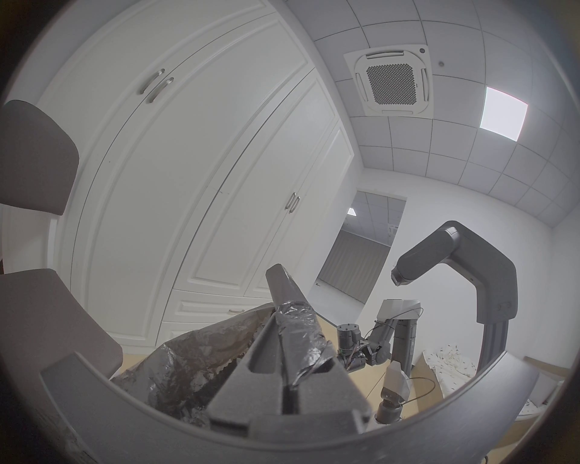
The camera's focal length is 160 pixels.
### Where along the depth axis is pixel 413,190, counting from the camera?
about 2.12 m

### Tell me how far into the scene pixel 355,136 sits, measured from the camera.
about 2.20 m

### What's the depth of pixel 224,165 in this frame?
about 0.55 m

